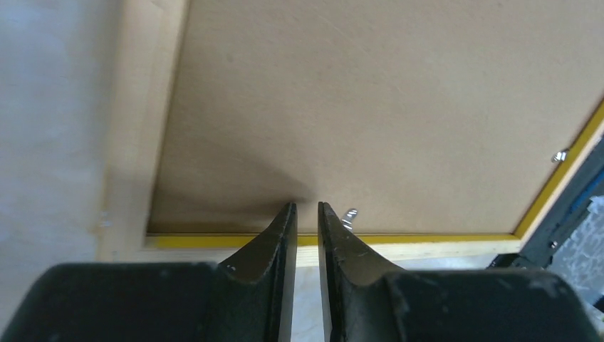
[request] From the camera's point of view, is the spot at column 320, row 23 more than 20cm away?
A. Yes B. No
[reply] B.
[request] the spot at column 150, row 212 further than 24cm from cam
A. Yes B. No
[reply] B.
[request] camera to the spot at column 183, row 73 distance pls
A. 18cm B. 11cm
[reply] B.
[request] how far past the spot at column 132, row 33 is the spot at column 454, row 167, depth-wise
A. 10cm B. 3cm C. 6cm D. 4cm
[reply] A.
